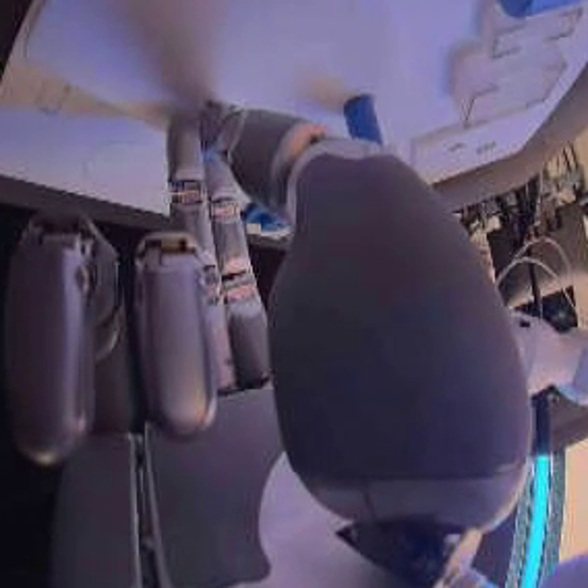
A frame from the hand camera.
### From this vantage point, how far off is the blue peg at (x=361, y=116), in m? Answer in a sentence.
Along the camera's viewing axis, the blue peg at (x=361, y=116) is 0.118 m out.

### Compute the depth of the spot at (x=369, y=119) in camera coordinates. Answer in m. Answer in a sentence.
In camera coordinates, the spot at (x=369, y=119) has a depth of 0.118 m.

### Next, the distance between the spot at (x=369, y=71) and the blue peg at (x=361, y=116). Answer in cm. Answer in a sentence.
The distance from the spot at (x=369, y=71) to the blue peg at (x=361, y=116) is 2.3 cm.

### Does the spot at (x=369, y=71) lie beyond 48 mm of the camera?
Yes

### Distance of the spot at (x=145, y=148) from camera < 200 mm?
Yes

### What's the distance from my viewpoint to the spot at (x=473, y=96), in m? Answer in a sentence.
The distance between the lens and the spot at (x=473, y=96) is 0.120 m.

